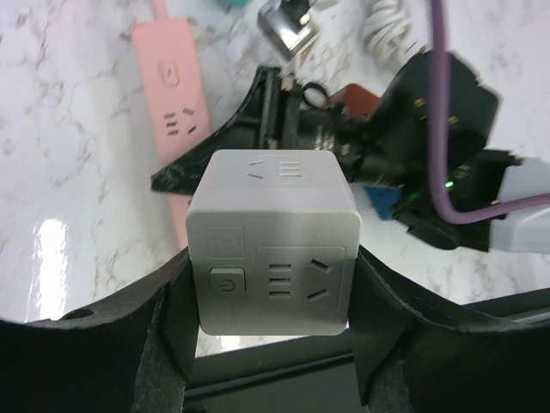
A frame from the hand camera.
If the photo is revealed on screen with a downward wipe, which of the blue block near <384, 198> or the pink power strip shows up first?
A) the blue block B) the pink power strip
B) the pink power strip

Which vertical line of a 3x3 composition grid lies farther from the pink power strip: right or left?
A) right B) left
A) right

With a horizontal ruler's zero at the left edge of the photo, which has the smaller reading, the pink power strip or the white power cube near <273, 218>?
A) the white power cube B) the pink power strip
B) the pink power strip

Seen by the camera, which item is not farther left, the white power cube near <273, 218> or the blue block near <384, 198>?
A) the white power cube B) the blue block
B) the blue block

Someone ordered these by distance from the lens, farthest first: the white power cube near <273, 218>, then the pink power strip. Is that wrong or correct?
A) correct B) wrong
B) wrong

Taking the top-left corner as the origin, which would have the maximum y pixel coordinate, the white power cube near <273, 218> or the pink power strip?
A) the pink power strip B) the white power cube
B) the white power cube

